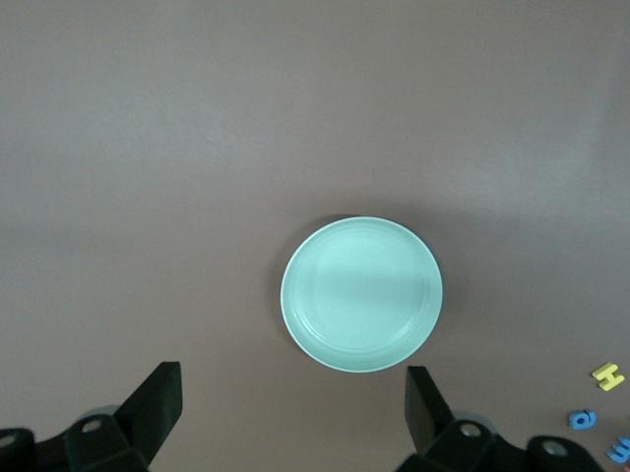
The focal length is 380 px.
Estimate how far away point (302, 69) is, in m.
0.447
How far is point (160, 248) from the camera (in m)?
0.474
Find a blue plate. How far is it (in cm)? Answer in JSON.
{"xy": [361, 289], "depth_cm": 49.0}
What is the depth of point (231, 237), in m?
0.476
